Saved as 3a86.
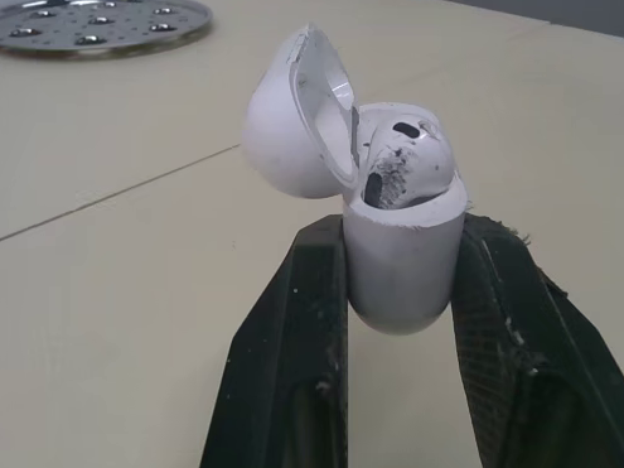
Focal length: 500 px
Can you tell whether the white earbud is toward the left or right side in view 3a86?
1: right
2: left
1

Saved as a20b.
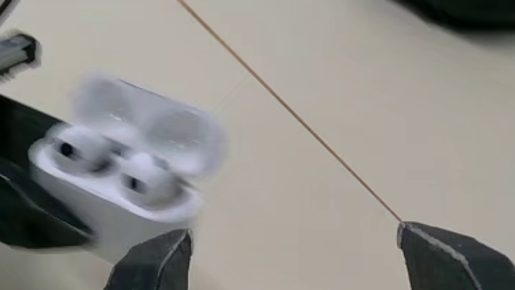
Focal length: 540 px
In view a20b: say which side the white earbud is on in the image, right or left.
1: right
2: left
2

